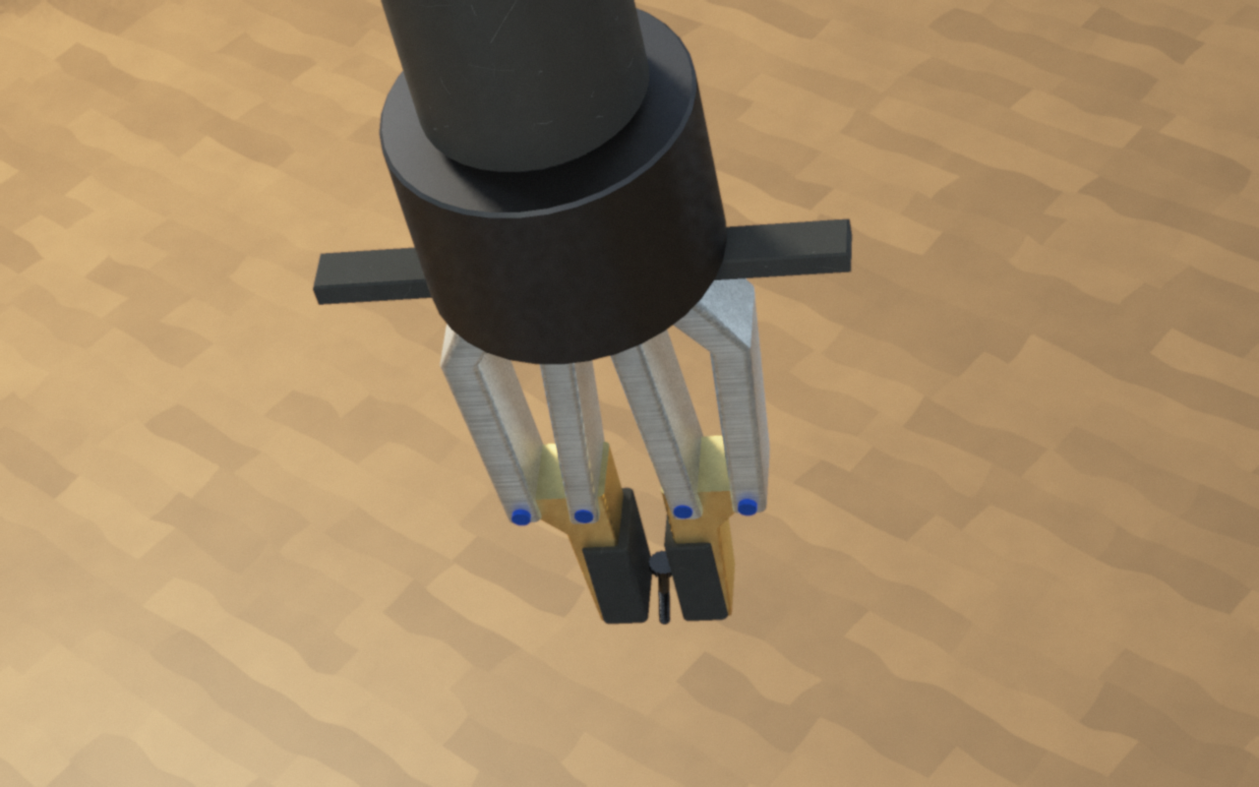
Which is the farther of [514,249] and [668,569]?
[668,569]

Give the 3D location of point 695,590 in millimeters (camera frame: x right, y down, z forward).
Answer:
(16, 48, 599)

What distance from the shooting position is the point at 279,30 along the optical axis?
2215mm

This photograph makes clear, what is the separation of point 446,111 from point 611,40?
1.35 inches

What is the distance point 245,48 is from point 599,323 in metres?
1.764

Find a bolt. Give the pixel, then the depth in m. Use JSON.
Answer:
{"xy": [663, 574], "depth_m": 0.606}

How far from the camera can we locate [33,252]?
203.9 cm

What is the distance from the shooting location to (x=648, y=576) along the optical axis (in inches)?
24.21

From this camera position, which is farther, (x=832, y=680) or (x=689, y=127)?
(x=832, y=680)

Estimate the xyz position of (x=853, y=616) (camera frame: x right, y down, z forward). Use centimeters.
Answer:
(14.7, 14.6, 162.6)

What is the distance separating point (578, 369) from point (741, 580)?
112.9 centimetres

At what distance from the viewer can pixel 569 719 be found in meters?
1.600

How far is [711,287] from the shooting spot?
1.733ft

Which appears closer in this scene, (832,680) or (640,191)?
(640,191)

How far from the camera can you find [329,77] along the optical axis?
2.153 meters

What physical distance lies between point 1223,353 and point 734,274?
1.289 m

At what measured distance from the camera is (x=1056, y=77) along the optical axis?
6.557 feet

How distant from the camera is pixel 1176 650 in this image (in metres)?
1.565
